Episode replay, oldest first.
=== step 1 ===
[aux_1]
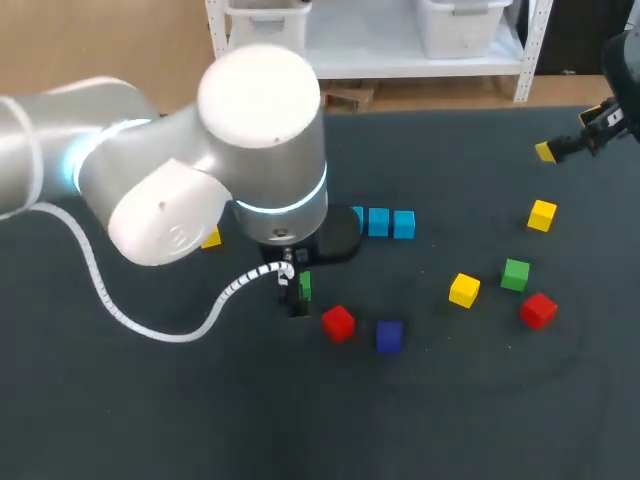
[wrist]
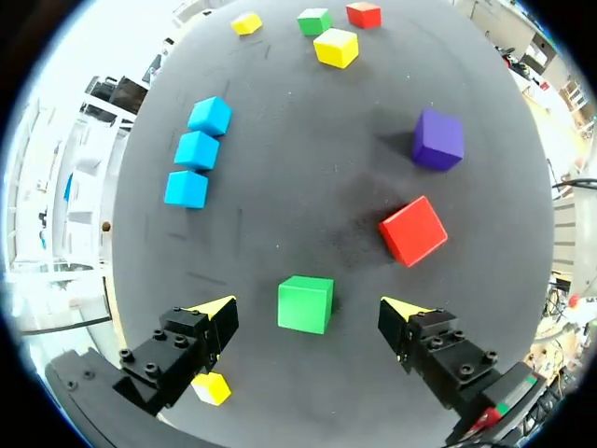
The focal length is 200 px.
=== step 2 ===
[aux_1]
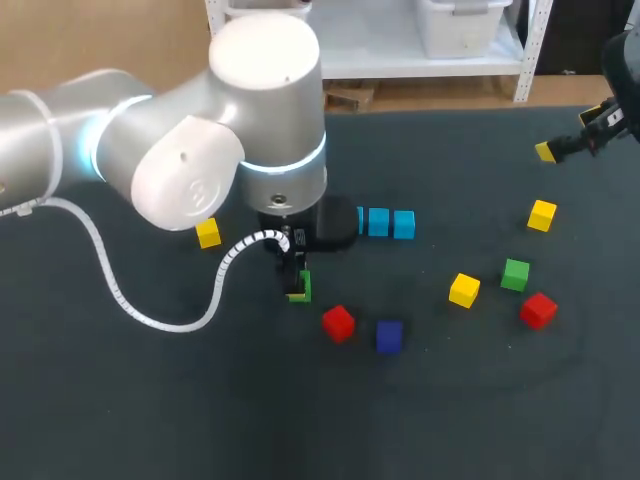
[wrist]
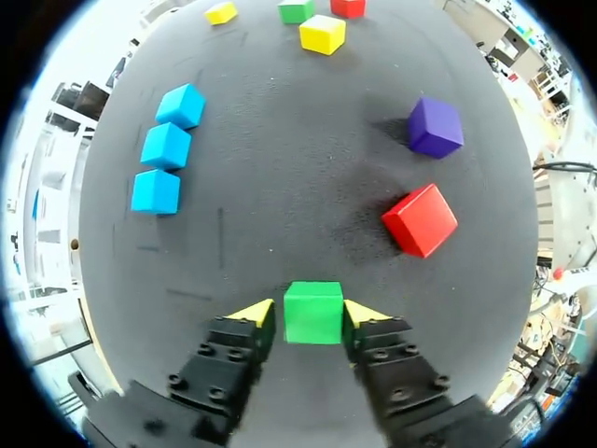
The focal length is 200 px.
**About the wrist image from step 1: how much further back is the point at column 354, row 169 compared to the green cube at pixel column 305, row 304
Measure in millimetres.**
25

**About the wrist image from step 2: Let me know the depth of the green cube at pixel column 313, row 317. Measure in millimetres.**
94

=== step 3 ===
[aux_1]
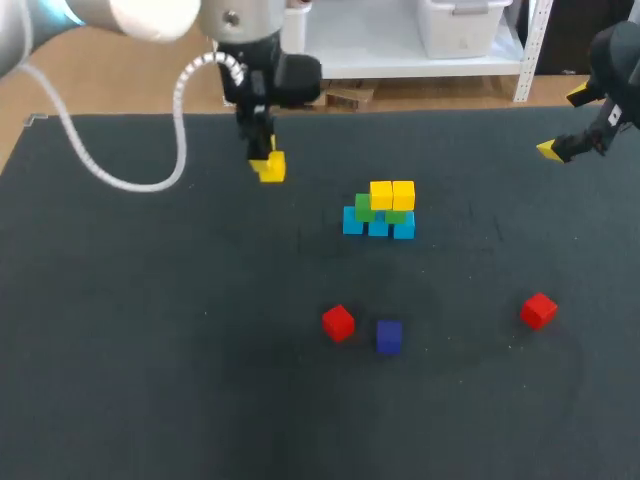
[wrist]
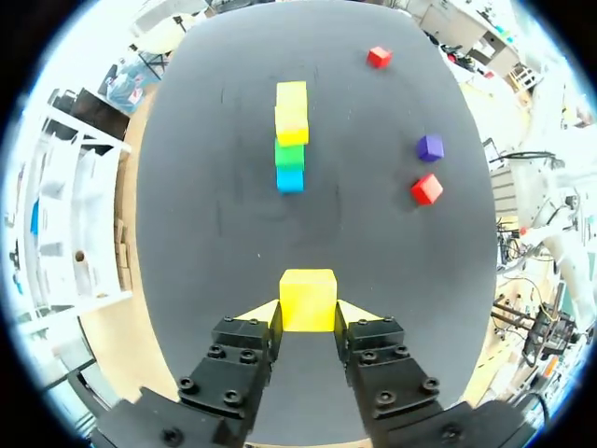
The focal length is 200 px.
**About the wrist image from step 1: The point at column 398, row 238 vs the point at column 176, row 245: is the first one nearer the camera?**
Yes

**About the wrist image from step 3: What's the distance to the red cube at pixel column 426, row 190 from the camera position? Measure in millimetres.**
223

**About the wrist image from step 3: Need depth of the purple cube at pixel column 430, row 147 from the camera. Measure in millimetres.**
223

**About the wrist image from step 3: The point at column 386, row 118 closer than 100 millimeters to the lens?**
No

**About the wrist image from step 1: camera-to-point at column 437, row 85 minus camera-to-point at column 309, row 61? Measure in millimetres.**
-34

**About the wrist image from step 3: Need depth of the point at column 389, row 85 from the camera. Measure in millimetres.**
256

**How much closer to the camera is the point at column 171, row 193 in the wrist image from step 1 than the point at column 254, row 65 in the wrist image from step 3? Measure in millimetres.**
113

